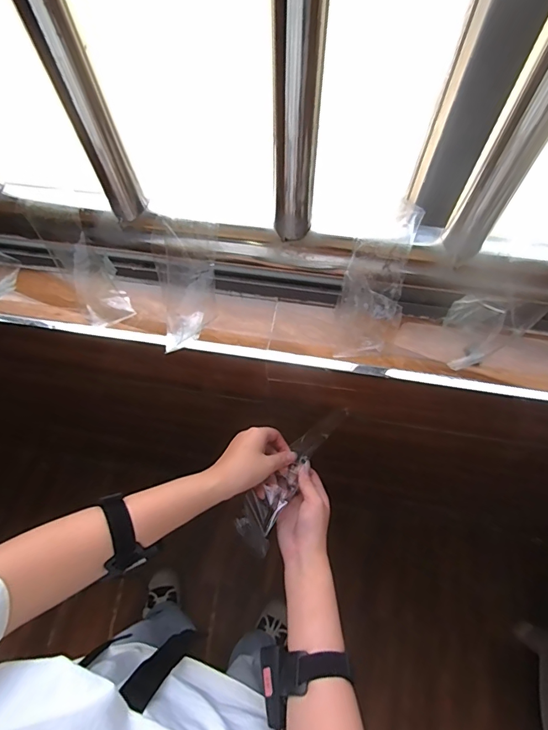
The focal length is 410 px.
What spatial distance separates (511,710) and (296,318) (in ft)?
4.508

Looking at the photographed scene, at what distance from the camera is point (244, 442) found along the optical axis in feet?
1.601

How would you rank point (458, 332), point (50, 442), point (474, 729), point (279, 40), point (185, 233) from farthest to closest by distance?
point (50, 442) → point (474, 729) → point (458, 332) → point (185, 233) → point (279, 40)

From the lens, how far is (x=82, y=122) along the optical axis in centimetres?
27.4

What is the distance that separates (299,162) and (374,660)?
1.459 meters

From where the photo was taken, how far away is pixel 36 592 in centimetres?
34.8

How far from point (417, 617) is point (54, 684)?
1.243 meters

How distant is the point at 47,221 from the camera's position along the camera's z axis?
353 millimetres

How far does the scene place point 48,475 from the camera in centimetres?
152.8

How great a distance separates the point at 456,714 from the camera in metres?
1.152

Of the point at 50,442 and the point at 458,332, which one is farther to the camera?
the point at 50,442

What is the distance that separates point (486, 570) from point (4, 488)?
164.5 cm

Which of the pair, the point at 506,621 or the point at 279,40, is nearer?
the point at 279,40

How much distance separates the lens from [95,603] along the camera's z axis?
4.370 ft

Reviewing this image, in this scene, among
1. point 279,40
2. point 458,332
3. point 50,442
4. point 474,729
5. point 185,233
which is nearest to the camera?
point 279,40

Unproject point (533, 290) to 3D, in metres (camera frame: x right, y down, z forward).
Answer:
(0.204, -0.059, 0.323)

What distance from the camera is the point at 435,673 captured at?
3.938ft

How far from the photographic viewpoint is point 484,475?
4.110 ft

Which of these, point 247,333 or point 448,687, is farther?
point 448,687

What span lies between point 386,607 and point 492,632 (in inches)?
12.15

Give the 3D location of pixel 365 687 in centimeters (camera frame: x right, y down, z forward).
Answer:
(27.8, 97.5, 123.9)

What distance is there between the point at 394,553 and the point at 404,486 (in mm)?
218

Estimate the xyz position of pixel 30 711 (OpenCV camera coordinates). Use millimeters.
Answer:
(-181, 258, 305)
